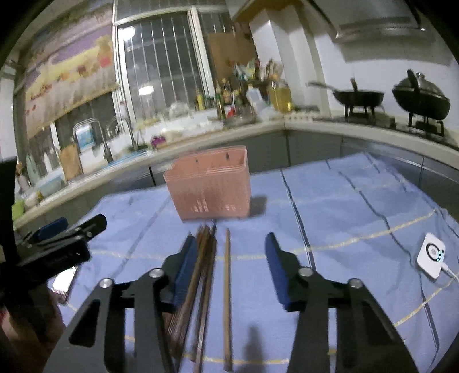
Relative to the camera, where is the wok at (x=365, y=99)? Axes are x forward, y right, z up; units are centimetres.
(55.3, 63.6, 46.2)

